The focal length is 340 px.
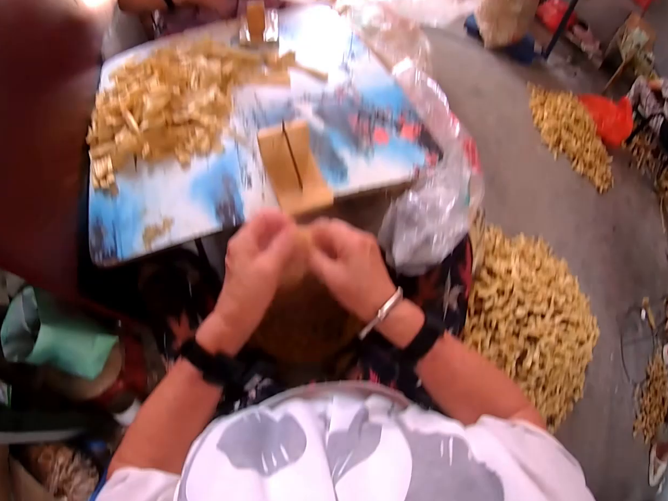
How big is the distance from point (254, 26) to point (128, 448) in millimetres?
755

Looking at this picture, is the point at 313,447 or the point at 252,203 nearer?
the point at 313,447

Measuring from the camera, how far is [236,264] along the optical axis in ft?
1.060

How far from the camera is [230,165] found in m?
0.486

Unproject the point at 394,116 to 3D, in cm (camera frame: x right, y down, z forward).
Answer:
(11.2, -23.6, 55.5)

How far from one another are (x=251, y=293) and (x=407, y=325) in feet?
0.526

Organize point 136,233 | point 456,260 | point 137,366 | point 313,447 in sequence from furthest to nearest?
point 137,366, point 456,260, point 136,233, point 313,447

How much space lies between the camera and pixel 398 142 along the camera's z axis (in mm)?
535

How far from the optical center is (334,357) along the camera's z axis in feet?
2.475

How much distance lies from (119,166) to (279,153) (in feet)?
0.918

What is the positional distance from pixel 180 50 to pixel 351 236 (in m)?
0.563

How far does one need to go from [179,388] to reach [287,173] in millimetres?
313

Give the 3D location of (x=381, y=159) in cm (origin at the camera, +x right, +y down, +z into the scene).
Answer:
(7.8, -14.4, 51.7)

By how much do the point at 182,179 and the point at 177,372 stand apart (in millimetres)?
303

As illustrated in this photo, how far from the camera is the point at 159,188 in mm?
462

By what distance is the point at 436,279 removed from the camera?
19.54 inches

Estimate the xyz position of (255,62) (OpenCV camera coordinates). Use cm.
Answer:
(-13.9, -37.1, 56.7)

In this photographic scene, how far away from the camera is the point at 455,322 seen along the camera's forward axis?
48.2cm

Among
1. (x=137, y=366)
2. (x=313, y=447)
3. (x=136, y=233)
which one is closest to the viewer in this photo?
(x=313, y=447)

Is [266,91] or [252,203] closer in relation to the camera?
[252,203]

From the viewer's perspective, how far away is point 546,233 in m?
1.065

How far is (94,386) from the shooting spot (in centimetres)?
62.7

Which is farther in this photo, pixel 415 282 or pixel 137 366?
pixel 137 366
